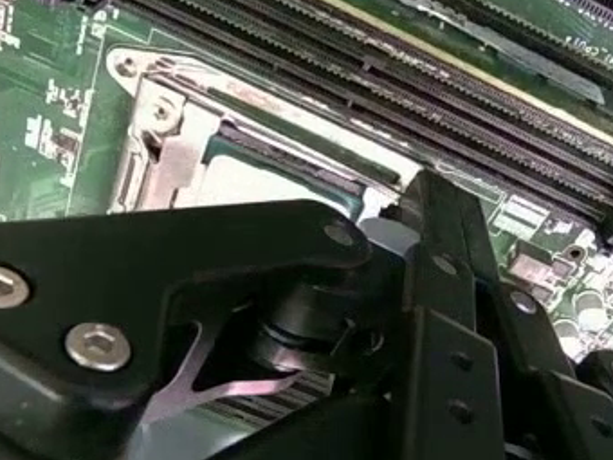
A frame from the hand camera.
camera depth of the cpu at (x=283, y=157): 18.8 cm
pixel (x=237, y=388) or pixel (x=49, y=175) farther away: pixel (x=49, y=175)
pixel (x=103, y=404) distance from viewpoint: 7.1 cm
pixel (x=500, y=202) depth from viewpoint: 18.6 cm
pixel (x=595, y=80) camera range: 15.4 cm
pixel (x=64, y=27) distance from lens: 18.4 cm
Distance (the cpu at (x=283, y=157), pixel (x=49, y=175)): 7.1 cm
